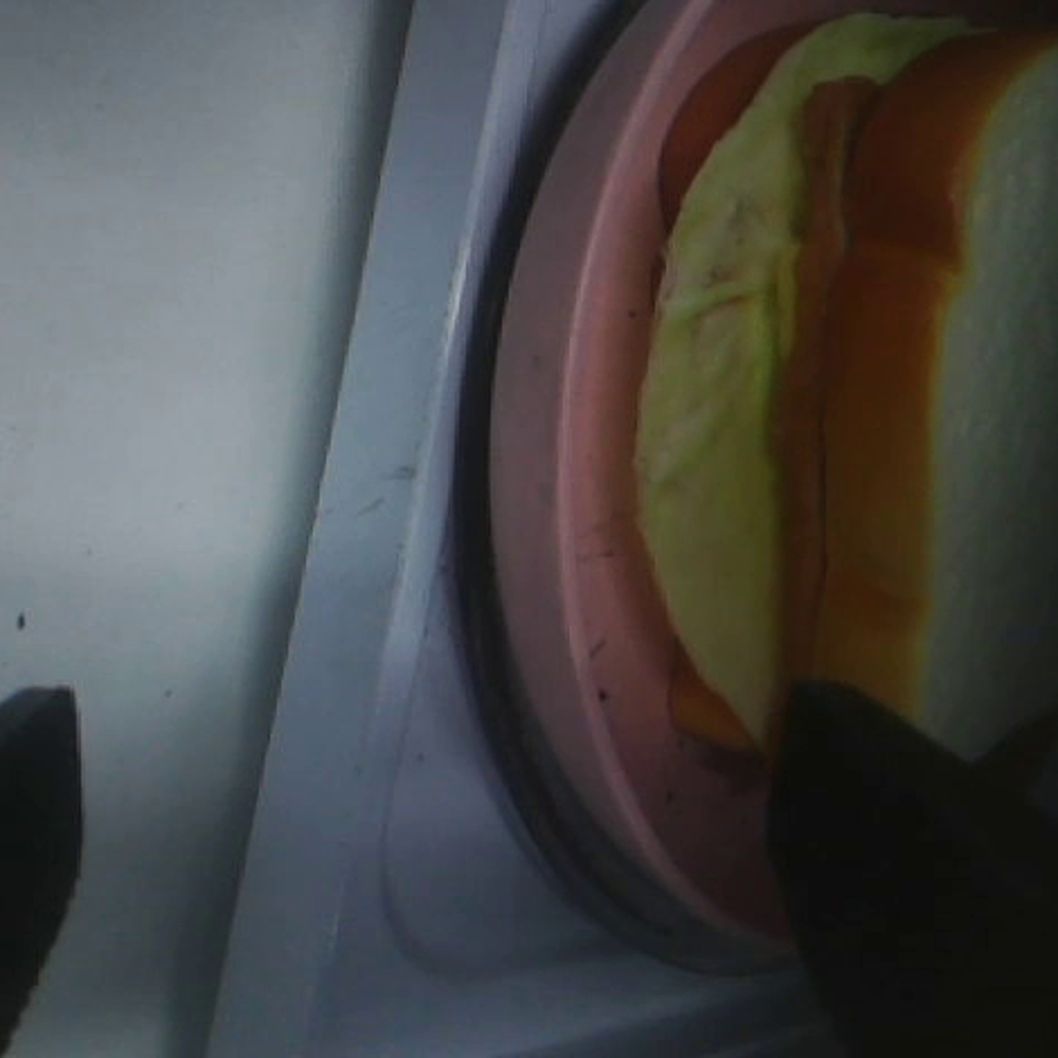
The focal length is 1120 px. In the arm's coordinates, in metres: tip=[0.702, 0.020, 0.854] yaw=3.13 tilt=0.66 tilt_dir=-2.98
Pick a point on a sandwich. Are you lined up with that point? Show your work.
Sandwich: at (881, 361)
Going straight down, the gripper lands at: (56, 524)
Offset right in the image: about 0.109 m
Offset up in the image: about 0.032 m
Image right, in the arm's axes = (cos(yaw), sin(yaw)) = (cos(3.13), sin(3.13)) = (-1.000, 0.012)
Image up, in the arm's axes = (-sin(yaw), cos(yaw)) = (-0.012, -1.000)
Move = offset right * image right + offset up * image up = 0.109 * (-1.000, 0.012) + 0.032 * (-0.012, -1.000) = (-0.109, -0.031) m
Target = tip + move = (0.702, 0.020) + (-0.109, -0.031) = (0.593, -0.011) m
Length of the move = sqrt((-0.109)^2 + (-0.031)^2) = 0.113 m
Lined up (within 0.02 m)? 0.113 >= 0.02, so no
